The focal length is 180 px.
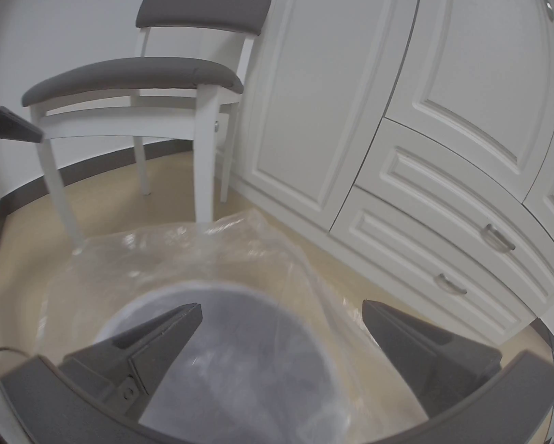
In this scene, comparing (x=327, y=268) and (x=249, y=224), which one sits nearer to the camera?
(x=327, y=268)

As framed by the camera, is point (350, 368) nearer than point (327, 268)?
Yes

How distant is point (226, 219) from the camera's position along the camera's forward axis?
61.7cm

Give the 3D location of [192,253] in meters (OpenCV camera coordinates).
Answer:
(-0.242, 0.090, 0.476)

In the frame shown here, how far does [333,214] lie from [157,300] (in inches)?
18.92

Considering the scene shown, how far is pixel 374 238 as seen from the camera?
1.535 feet

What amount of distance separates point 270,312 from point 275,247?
398 millimetres

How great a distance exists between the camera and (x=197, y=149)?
8.06 inches

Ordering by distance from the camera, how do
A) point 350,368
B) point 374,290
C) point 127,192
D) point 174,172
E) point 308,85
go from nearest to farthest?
point 350,368, point 308,85, point 374,290, point 127,192, point 174,172

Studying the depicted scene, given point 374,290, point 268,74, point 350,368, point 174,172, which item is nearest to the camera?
point 350,368

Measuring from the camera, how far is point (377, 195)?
41.1cm

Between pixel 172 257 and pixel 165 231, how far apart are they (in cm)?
11.3

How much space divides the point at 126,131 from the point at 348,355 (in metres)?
0.592

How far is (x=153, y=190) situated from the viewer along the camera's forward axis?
65.1 centimetres

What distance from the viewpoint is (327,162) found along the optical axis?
46.3cm

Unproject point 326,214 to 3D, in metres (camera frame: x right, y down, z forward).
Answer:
(0.153, -0.022, 0.533)

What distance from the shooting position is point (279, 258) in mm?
542

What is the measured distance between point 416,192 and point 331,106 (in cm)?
29.7

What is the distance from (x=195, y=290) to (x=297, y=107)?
50.1 centimetres

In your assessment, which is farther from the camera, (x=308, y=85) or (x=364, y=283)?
(x=364, y=283)

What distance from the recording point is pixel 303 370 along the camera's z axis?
145 mm

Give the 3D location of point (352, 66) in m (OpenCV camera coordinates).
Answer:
(0.178, -0.367, 0.311)

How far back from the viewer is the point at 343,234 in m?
0.524
